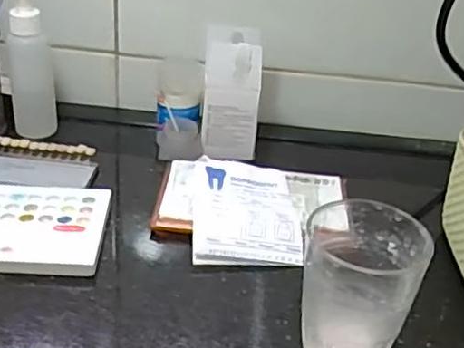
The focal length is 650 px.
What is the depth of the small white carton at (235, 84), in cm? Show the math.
Endpoints: (236, 27), (229, 159)
Actual size ≈ 12.7 cm
Size in pixels = √((236 - 229)² + (159 - 27)²) = 132 px
Distance = focal length · actual size / size in pixels = 650 · 12.7 / 132 = 62.5 cm
